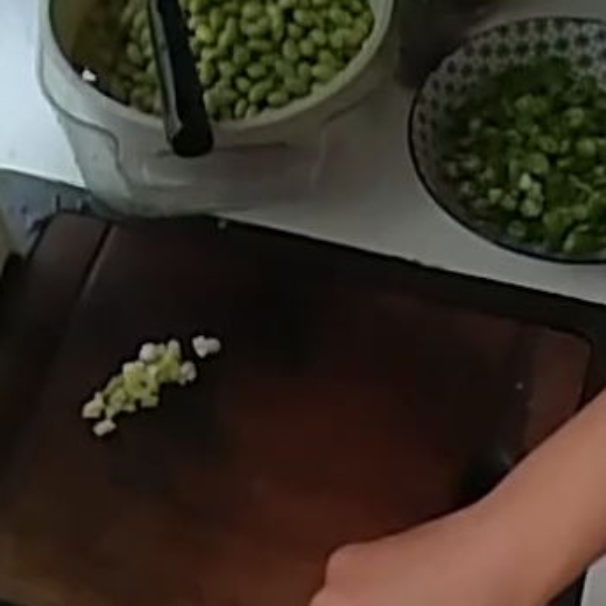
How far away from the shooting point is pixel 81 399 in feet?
2.225

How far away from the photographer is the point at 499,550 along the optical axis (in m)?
0.435

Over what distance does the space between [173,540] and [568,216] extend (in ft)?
1.041

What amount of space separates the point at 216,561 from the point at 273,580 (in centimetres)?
3.3

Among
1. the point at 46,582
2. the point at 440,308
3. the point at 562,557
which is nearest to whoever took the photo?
the point at 562,557

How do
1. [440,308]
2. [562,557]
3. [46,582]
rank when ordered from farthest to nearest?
[440,308]
[46,582]
[562,557]

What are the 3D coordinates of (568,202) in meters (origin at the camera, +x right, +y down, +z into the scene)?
(0.168, -0.063, 0.711)

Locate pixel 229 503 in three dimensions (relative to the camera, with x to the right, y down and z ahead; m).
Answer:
(-0.043, 0.116, 0.641)

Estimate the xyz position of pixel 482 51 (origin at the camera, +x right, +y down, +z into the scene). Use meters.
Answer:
(0.123, -0.172, 0.779)

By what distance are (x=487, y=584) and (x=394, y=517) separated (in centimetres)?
21.2

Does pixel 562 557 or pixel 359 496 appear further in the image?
pixel 359 496

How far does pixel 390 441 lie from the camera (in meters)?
0.657

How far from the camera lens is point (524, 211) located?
719mm

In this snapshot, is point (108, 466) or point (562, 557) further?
point (108, 466)

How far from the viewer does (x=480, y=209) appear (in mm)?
727

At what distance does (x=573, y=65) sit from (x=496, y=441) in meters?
0.296

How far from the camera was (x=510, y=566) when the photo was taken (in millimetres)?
432

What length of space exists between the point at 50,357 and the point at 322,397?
17.3 centimetres

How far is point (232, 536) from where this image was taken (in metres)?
0.628

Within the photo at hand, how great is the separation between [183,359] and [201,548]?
0.125 metres

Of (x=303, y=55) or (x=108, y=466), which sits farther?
(x=303, y=55)

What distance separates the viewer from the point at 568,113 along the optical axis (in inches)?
29.23

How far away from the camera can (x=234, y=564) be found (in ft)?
2.026
